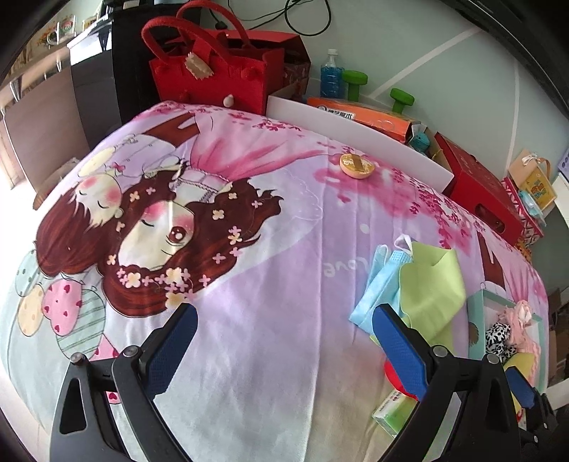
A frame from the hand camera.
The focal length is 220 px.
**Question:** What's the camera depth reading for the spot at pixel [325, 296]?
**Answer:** Its depth is about 7.4 inches.

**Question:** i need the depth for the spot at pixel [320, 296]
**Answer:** About 7.3 inches.

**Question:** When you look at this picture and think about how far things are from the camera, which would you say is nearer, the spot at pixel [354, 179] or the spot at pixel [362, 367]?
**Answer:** The spot at pixel [362, 367] is closer.

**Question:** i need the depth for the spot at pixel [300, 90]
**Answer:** That's 20.4 inches.

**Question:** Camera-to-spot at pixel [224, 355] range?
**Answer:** Approximately 5.7 inches.

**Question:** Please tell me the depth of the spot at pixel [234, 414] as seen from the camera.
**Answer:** The spot at pixel [234, 414] sits about 4.7 inches away.

